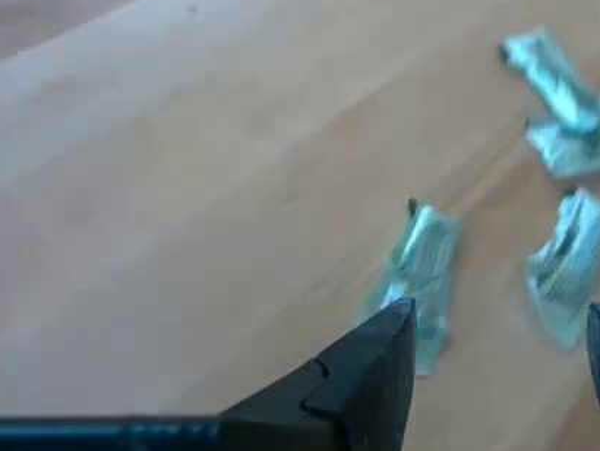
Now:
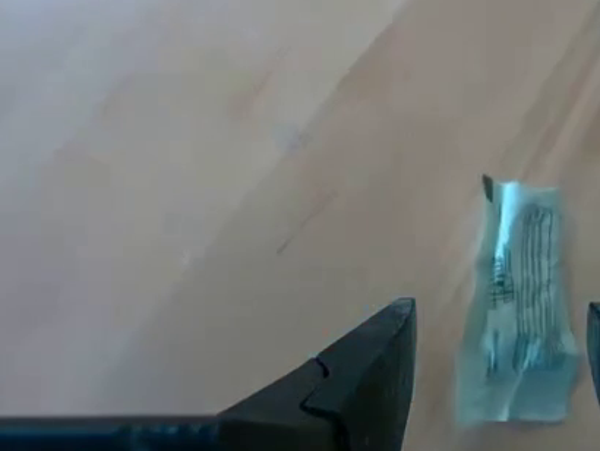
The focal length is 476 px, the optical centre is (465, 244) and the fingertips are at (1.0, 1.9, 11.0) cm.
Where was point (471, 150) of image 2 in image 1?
[408, 181]
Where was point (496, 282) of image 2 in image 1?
[399, 268]
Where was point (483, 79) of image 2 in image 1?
[429, 139]
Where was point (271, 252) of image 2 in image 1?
[242, 230]
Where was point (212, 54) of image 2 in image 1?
[246, 83]
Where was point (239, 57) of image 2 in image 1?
[263, 89]
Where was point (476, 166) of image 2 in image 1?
[408, 191]
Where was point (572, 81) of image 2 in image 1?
[491, 154]
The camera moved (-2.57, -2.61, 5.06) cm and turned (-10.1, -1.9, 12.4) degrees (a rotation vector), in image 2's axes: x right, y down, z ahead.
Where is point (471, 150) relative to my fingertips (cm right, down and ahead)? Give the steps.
In image 1: (408, 181)
Lens distortion: small
Without the rotation = (408, 181) rotated by (10.1, 1.9, -12.4) degrees = (400, 106)
Shift in x = 400 - 471 = -71 px
Pixels from centre = 400 - 465 = -65 px
Depth = (focal length * move right - pixels from centre * move ahead) / shift = (476 * (-2.57) - (-65) * 5.06) / (-71) = (-1223.32 - (-328.9)) / (-71) = -894.42 / (-71) = 12.6 cm
Right of the camera = (x - centre x) * depth / focal length = (471 - 465) * 12.6 / 476 = 0.2 cm
Down from the camera = (y - centre y) * depth / focal length = (150 - 244) * 12.6 / 476 = -2.5 cm
Offset = (right, down, depth) - fingertips = (0.2, -2.5, 12.6) - (1.0, 1.9, 11.0) = (-0.8, -4.4, 1.6) cm
Would the fingertips close on that exact spot? no
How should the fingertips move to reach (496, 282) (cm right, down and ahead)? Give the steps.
In image 1: (399, 268)
Lens distortion: small
Without the rotation = (399, 268) rotated by (10.1, 1.9, -12.4) degrees = (412, 196)
Shift in y = 196 - 282 = -86 px
Pixels from centre = 196 - 244 = -48 px
Depth = (focal length * move down - pixels from centre * move ahead) / shift = (476 * (-2.61) - (-48) * 5.06) / (-86) = (-1242.36 - (-242.88)) / (-86) = -999.48 / (-86) = 11.6 cm
Right of the camera = (x - centre x) * depth / focal length = (496 - 465) * 11.6 / 476 = 0.8 cm
Down from the camera = (y - centre y) * depth / focal length = (282 - 244) * 11.6 / 476 = 0.9 cm
Offset = (right, down, depth) - fingertips = (0.8, 0.9, 11.6) - (1.0, 1.9, 11.0) = (-0.2, -1.0, 0.6) cm
Would the fingertips close on that exact spot? maybe
